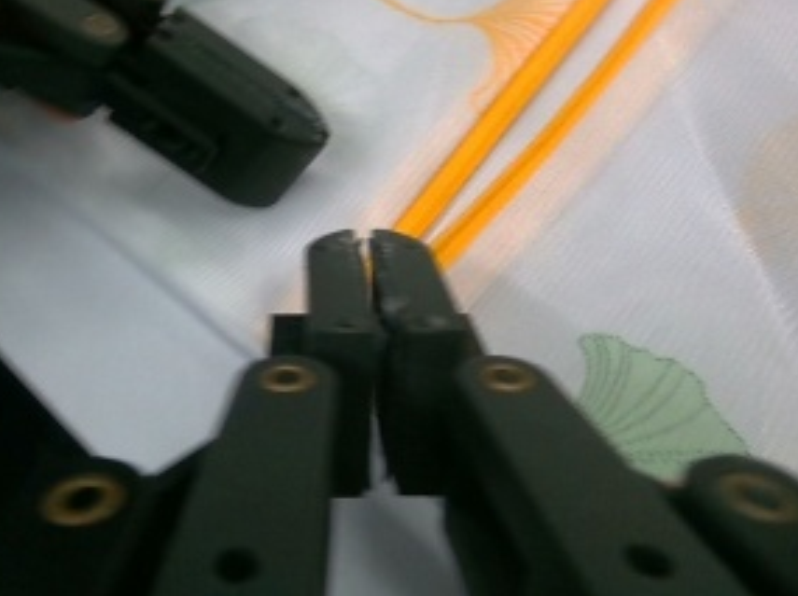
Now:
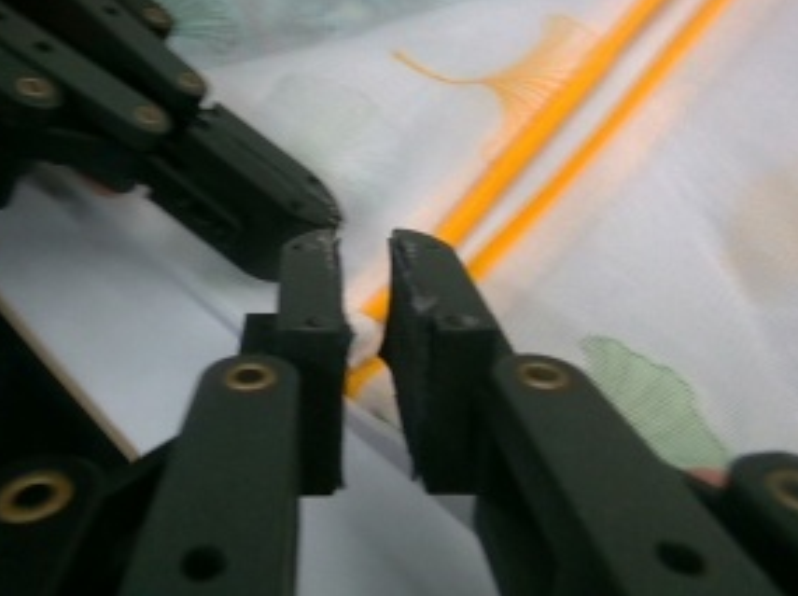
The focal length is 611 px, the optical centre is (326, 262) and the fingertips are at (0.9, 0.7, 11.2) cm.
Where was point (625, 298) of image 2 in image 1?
[627, 273]
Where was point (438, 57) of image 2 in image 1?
out of view
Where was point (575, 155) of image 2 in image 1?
[574, 100]
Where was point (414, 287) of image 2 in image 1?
[388, 287]
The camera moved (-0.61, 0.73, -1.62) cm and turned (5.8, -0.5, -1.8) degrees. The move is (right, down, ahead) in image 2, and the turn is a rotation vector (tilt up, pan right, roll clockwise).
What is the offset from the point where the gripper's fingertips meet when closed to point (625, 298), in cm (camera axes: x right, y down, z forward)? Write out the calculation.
Match in image 1: (627, 273)
Lens distortion: small
Without the rotation = (627, 273) rotated by (-5.8, 0.5, 1.8) degrees = (635, 345)
Shift in y = 345 - 298 = 47 px
Pixels from centre = 345 - 262 = 83 px
Depth = (focal length × move down - pixels from centre × move ahead) / shift = (611 × 0.73 - 83 × (-1.62)) / 47 = (446.03 - (-134.46)) / 47 = 580.49 / 47 = 12.4 cm
Right of the camera = (x - centre x) × depth / focal length = (625 - 326) × 12.4 / 611 = 6.1 cm
Down from the camera = (y - centre y) × depth / focal length = (298 - 262) × 12.4 / 611 = 0.7 cm
From the fingertips = (right, down, depth) - fingertips = (6.1, 0.7, 12.4) - (0.9, 0.7, 11.2) = (5.2, 0.0, 1.2) cm
Between the fingers? no
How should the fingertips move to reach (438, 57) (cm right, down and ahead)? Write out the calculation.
Match in image 1: out of view, so can't triangulate
Depth by eye ≈ 18.1 cm
Right of the camera = (x - centre x) × depth / focal length = (438 - 326) × 18.1 / 611 = 3.3 cm
Down from the camera = (y - centre y) × depth / focal length = (57 - 262) × 18.1 / 611 = -6.1 cm
From the fingertips = (right, down, depth) - fingertips = (3.3, -6.1, 18.1) - (0.9, 0.7, 11.2) = (2.4, -6.8, 6.9) cm
Between the fingers? no
